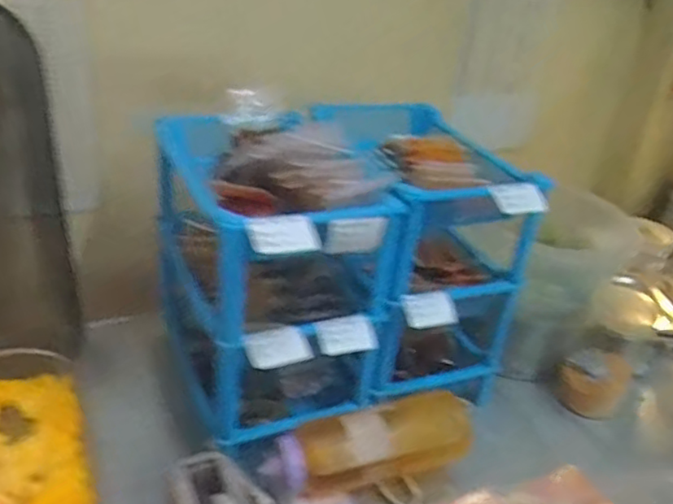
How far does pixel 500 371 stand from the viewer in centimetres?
86.9

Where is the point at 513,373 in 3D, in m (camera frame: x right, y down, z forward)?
(0.248, 0.171, 0.901)

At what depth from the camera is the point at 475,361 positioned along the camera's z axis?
894 mm

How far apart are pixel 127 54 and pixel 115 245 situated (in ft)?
0.887

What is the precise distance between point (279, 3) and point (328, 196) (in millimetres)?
479

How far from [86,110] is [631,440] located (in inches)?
34.07

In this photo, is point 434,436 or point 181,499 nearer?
point 181,499

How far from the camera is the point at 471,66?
118.2 cm

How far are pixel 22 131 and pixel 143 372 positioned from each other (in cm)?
35.3

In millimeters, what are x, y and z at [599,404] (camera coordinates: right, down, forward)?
(361, 210, 880)

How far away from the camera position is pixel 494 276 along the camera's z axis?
31.84 inches

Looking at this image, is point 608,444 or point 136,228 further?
point 136,228

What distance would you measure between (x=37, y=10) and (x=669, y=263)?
1040mm

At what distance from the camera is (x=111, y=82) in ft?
2.950

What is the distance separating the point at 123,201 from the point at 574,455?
713 mm

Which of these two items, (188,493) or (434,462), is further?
(434,462)

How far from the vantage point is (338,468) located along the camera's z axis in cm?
69.7

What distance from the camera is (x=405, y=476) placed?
2.438 feet

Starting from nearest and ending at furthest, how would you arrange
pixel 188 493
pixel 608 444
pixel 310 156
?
pixel 188 493 < pixel 310 156 < pixel 608 444

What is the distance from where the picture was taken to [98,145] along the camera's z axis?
91.7cm

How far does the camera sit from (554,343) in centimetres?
88.7

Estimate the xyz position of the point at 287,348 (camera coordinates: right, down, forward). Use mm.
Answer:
(-50, 99, 665)

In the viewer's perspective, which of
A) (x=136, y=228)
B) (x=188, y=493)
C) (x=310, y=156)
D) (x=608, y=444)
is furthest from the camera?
(x=136, y=228)
